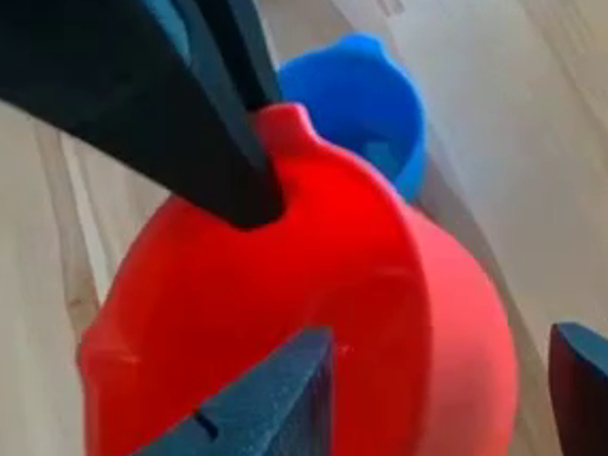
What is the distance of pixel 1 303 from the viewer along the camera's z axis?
0.351 m

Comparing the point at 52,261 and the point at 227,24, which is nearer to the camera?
the point at 227,24

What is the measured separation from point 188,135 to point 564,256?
211 millimetres

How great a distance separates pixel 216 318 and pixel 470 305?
0.176ft

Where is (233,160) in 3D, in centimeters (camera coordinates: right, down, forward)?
(-1.2, -1.2, 12.6)

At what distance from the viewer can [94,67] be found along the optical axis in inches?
4.51

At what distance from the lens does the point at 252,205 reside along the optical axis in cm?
13.4

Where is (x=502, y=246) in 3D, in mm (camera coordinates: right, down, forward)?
(87, 8, 295)

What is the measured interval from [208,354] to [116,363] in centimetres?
1.8

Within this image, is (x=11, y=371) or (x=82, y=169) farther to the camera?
(x=82, y=169)

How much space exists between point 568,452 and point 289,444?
0.045m

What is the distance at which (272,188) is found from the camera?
13.3 centimetres

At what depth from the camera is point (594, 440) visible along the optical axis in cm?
8.4

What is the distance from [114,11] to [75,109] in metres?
0.022

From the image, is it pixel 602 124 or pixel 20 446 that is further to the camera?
pixel 20 446

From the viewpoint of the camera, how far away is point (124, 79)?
0.115 metres

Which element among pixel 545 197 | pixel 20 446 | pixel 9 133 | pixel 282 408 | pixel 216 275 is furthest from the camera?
pixel 9 133

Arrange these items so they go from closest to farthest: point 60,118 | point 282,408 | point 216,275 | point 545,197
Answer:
point 282,408
point 60,118
point 216,275
point 545,197

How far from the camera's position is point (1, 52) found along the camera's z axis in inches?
4.51

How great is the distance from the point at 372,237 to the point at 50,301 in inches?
10.24

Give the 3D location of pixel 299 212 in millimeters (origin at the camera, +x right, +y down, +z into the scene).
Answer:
(0, -3, 134)

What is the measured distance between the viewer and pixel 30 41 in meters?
0.113

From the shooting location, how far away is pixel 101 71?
115 millimetres
